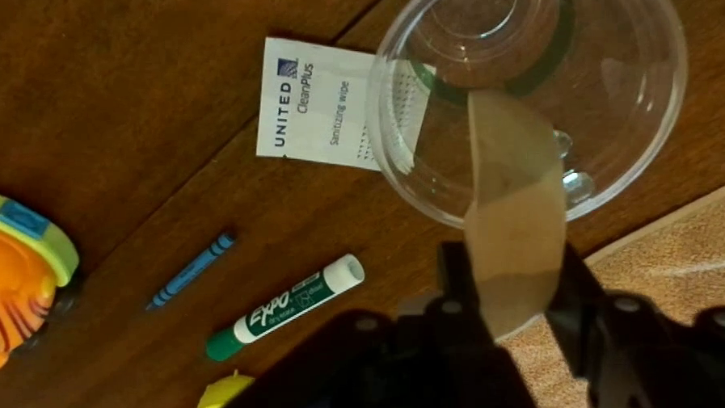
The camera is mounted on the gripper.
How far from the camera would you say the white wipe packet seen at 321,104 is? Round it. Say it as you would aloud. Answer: Eleven inches
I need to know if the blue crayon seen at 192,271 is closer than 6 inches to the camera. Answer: No
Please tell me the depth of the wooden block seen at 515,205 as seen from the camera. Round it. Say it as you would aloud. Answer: Six inches
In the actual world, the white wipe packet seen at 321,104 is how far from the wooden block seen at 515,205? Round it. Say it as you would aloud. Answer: Six inches
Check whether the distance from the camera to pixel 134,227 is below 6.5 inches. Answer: No
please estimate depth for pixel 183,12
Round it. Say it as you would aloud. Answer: Eleven inches
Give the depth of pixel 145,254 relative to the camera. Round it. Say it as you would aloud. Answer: Fourteen inches
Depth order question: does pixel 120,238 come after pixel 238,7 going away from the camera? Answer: Yes
